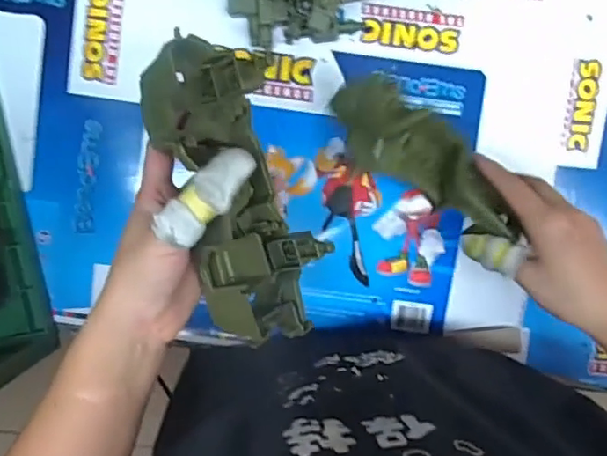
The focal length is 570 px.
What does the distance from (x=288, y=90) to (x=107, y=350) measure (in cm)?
27.4

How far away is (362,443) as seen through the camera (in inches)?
10.74

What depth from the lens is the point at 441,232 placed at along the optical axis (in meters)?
0.49

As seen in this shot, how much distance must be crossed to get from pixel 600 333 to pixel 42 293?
44.7cm

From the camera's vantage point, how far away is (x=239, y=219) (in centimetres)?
35.9

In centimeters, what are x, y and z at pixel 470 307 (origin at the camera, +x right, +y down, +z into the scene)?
(15.1, 7.2, 51.8)

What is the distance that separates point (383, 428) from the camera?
28.5 cm

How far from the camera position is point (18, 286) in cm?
50.3

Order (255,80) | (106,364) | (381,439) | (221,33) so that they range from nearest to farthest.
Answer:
1. (381,439)
2. (106,364)
3. (255,80)
4. (221,33)

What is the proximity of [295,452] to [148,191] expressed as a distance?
0.549 feet

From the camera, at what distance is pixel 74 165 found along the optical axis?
49.7 centimetres

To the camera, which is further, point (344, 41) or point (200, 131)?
point (344, 41)

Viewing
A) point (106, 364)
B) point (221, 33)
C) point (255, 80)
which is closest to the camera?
point (106, 364)

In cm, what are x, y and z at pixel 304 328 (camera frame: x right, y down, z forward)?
(0.1, 6.5, 36.5)

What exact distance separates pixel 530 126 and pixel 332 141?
16.7 cm

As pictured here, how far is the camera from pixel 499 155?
1.578 ft

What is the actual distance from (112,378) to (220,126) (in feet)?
0.53

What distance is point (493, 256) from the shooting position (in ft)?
1.31

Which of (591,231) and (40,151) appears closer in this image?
(591,231)

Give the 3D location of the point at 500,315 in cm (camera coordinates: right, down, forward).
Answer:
(17.7, 7.8, 51.0)

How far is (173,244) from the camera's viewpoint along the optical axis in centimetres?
30.7

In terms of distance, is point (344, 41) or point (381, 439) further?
point (344, 41)

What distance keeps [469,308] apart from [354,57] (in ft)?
0.81
